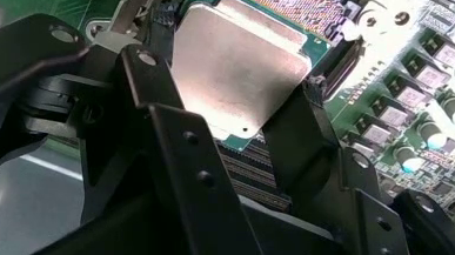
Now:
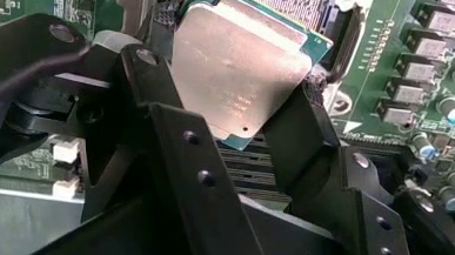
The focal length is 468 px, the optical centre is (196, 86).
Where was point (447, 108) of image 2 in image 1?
[403, 156]
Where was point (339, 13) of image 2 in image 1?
[341, 41]
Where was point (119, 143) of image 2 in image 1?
on the gripper
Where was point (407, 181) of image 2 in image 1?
hidden
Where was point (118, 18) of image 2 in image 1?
out of view
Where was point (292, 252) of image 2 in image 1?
on the gripper
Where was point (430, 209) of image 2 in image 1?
on the gripper
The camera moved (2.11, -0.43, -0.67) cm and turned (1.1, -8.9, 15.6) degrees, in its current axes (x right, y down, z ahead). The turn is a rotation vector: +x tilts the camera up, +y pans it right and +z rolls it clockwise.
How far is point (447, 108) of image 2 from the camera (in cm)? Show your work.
Match in image 1: (403, 156)
Lens distortion: small
Corrected for the turn = (403, 156) rotated by (-1.1, 8.9, -15.6) degrees = (511, 98)
Parallax in x = 511 - 447 = 64 px
Pixels from centre = 511 - 196 = 315 px
Depth = (focal length * move right - pixels from centre * move ahead) / parallax = (468 * 2.11 - 315 * (-0.67)) / 64 = (987.48 - (-211.05)) / 64 = 1198.53 / 64 = 18.7 cm
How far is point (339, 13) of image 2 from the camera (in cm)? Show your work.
Match in image 1: (341, 41)
Lens distortion: small
Corrected for the turn = (341, 41) rotated by (-1.1, 8.9, -15.6) degrees = (406, -2)
Parallax in x = 406 - 339 = 67 px
Pixels from centre = 406 - 196 = 210 px
Depth = (focal length * move right - pixels from centre * move ahead) / parallax = (468 * 2.11 - 210 * (-0.67)) / 67 = (987.48 - (-140.7)) / 67 = 1128.18 / 67 = 16.8 cm
